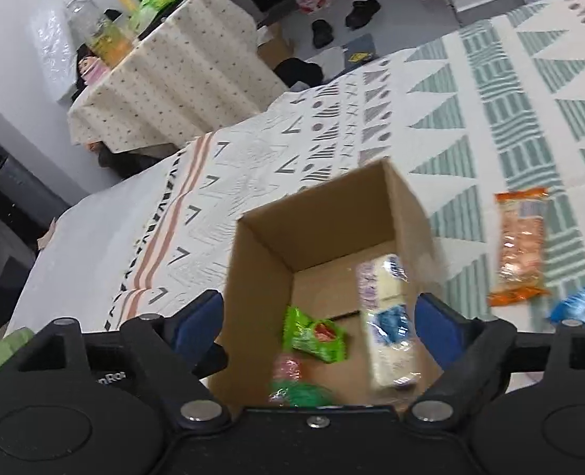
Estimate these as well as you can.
distance from the cardboard box at 333,257 to the pale long packet at 386,320?
Answer: around 4.8 in
Is the spot at pixel 145,362 farther from the camera than the patterned bedspread at 518,78, or is it the other way around?
Answer: the patterned bedspread at 518,78
What's the spatial distance between the patterned bedspread at 518,78 and the green packet at 315,336?
Answer: around 14.9 in
Of the pale long packet at 386,320 and the green packet at 315,336, which one is farther from the camera?
Answer: the green packet
Estimate the distance from the camera to the cardboard box at 333,257.
Answer: around 15.6 in
